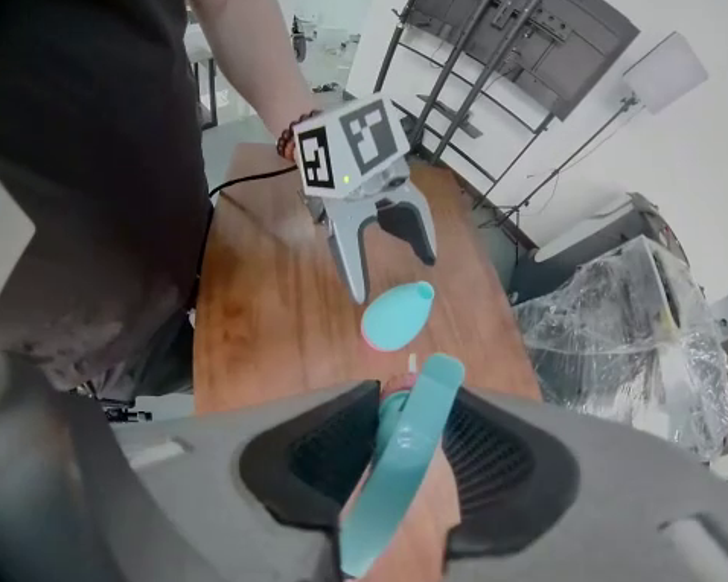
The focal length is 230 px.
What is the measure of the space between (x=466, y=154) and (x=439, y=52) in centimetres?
69.7

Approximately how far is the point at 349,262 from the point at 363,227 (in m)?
0.037

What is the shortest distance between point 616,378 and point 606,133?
1295mm

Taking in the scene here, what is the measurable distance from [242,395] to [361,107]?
357 mm

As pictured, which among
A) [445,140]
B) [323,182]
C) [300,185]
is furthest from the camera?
[445,140]

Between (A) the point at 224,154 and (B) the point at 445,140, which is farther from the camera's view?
(A) the point at 224,154

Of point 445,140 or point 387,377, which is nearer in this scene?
point 387,377

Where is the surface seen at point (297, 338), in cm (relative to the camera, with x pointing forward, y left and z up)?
(34.5, 9.8, -7.1)

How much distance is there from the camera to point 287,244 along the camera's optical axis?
1.312 ft

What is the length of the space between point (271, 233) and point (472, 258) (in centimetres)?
41.6

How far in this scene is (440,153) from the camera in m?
1.193

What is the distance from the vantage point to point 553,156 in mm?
907

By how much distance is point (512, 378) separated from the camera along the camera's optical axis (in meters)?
0.380

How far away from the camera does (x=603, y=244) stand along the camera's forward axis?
2.337ft

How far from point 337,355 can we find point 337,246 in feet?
0.618

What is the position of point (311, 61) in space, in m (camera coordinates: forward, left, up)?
(2.117, 0.811, 2.787)

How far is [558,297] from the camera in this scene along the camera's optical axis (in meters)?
0.559

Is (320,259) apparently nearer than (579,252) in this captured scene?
Yes

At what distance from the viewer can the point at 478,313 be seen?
42.1cm

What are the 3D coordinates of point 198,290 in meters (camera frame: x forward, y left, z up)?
(0.337, 0.258, -0.003)

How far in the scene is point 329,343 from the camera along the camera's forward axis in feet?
1.152

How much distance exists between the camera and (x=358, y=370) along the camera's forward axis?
1.118 feet

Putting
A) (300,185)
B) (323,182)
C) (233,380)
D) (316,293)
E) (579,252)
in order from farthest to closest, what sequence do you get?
(579,252) > (300,185) > (316,293) > (233,380) > (323,182)
